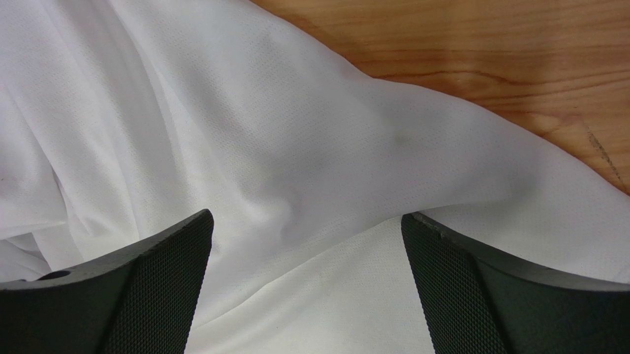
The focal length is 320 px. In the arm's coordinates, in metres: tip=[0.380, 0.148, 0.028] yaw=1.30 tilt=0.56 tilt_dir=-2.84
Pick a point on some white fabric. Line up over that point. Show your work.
White fabric: pixel (187, 108)
Going straight down, the gripper lands at: (311, 209)
Gap right in the picture: about -0.066 m
Gap up in the picture: about 0.044 m
Picture right, in the arm's axes = (cos(yaw), sin(yaw)) = (cos(1.30), sin(1.30)) = (0.267, 0.964)
Picture up, in the arm's axes = (-sin(yaw), cos(yaw)) = (-0.964, 0.267)
Move = gap right * picture right + gap up * picture up = -0.066 * (0.267, 0.964) + 0.044 * (-0.964, 0.267) = (-0.060, -0.052) m
New position = tip + move = (0.380, 0.148) + (-0.060, -0.052) = (0.320, 0.096) m
Distance to move = sqrt((-0.060)^2 + (-0.052)^2) = 0.079 m
Lined up to begin with (within 0.02 m)? 0.079 >= 0.02, so no
